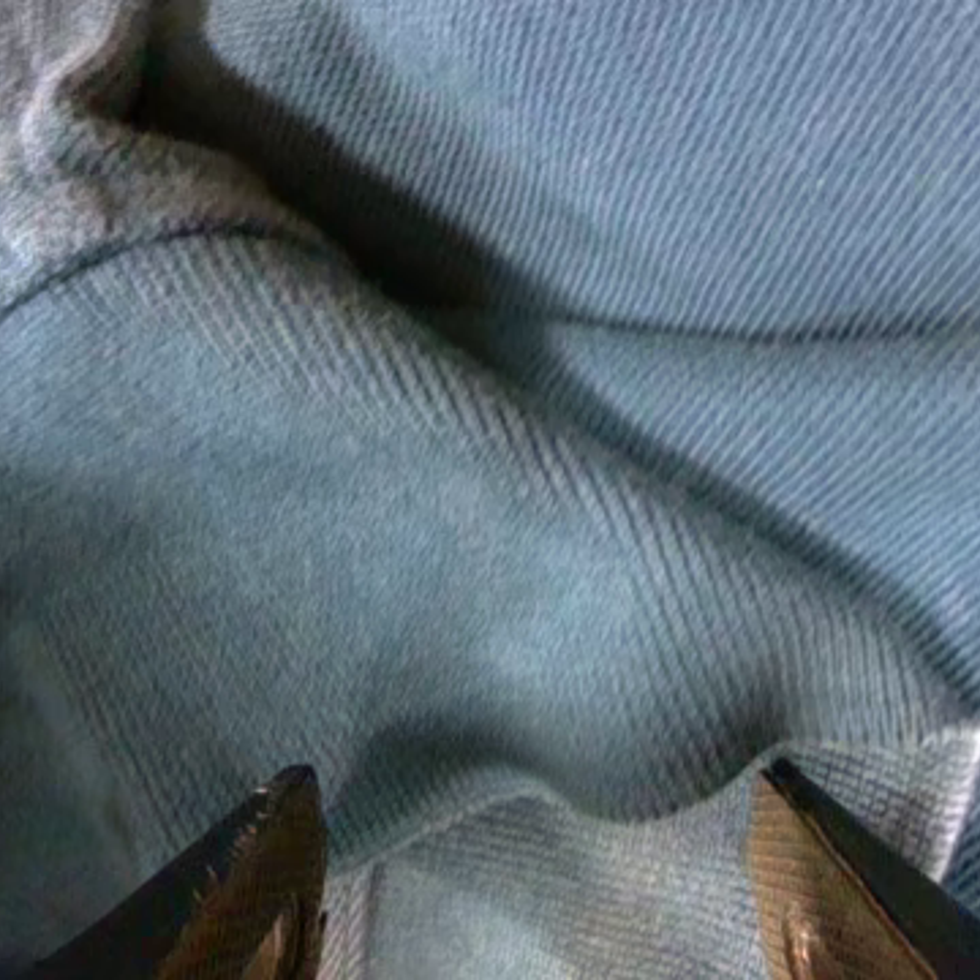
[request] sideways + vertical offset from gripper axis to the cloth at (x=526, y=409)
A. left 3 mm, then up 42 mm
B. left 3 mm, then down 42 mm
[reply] A
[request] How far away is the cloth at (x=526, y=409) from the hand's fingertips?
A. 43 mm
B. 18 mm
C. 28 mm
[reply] A
